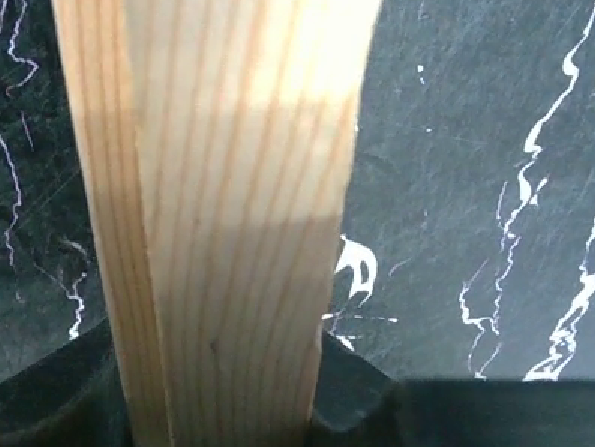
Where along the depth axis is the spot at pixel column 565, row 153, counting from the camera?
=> ~19.5 centimeters
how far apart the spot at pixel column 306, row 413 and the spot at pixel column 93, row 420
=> ~2.9 centimeters
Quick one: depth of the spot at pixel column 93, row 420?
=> ~8.3 centimeters
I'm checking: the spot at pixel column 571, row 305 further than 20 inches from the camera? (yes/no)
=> no
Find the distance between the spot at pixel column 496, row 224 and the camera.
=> ~20.3 centimeters
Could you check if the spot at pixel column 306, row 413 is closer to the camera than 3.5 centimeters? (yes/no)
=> no
